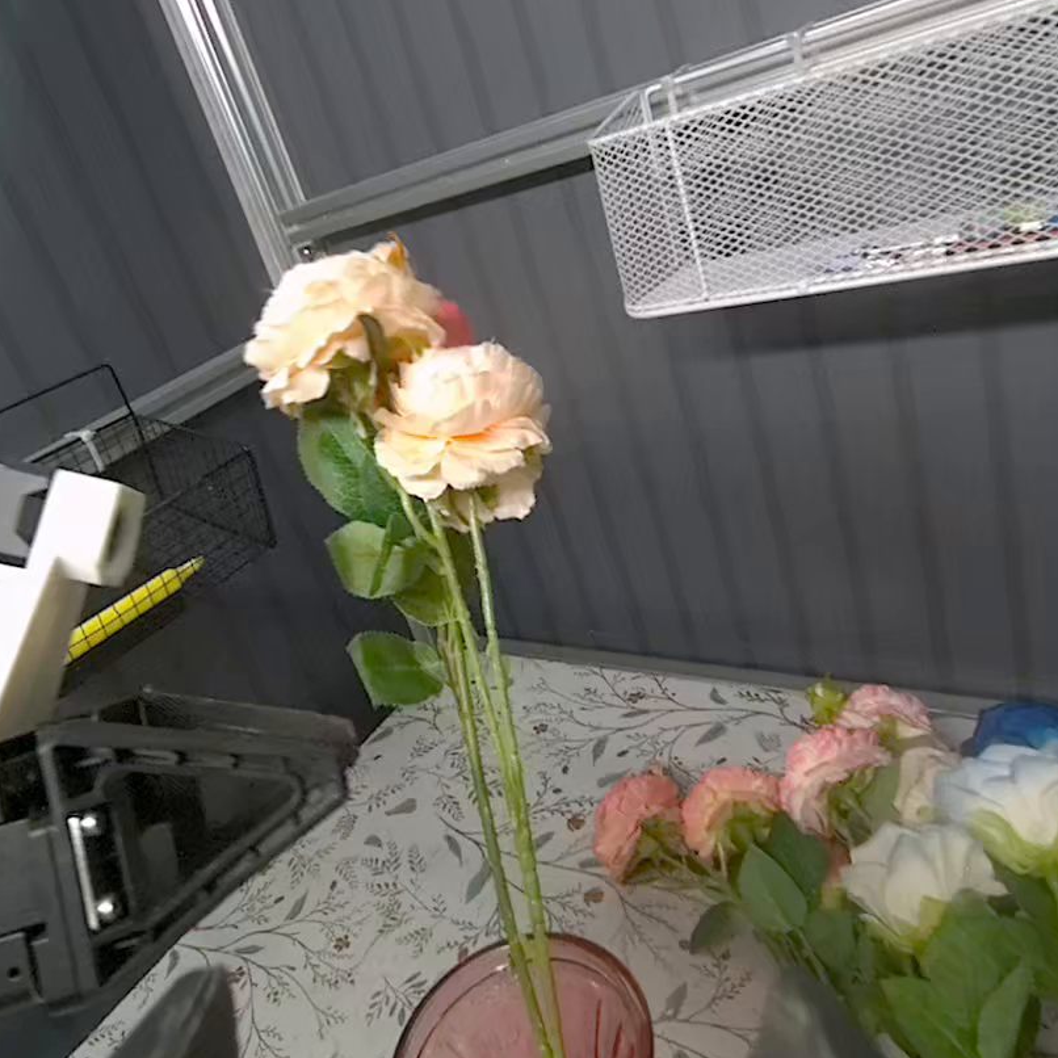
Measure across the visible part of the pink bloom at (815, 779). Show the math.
Actual size ≈ 7.2 cm
Endpoints: (787, 812), (864, 726)
Size in the image = √((864 − 787)² + (812 − 726)²) = 115 px
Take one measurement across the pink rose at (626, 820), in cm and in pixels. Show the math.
Actual size ≈ 7.1 cm
Endpoints: (598, 857), (662, 774)
Size in the image = √((662 − 598)² + (857 − 774)²) = 105 px
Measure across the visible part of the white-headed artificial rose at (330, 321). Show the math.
Actual size ≈ 6.6 cm
Endpoints: (247, 363), (416, 279)
Size in the image = √((416 − 247)² + (363 − 279)²) = 189 px
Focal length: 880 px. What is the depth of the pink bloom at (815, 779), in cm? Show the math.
Depth = focal length × actual size / size in the image = 880 × 7.2 / 115 = 55.1 cm
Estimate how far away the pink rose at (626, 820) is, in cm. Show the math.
Depth = focal length × actual size / size in the image = 880 × 7.1 / 105 = 59.5 cm
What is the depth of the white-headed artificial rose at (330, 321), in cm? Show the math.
Depth = focal length × actual size / size in the image = 880 × 6.6 / 189 = 30.7 cm
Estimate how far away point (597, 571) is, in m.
0.891
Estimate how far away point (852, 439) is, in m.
0.661
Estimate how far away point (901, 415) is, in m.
0.631
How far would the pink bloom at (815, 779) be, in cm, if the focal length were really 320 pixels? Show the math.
Depth = focal length × actual size / size in the image = 320 × 7.2 / 115 = 20.0 cm
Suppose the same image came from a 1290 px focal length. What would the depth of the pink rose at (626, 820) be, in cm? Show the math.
Depth = focal length × actual size / size in the image = 1290 × 7.1 / 105 = 87.2 cm
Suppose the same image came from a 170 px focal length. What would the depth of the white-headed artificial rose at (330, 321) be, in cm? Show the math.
Depth = focal length × actual size / size in the image = 170 × 6.6 / 189 = 5.9 cm
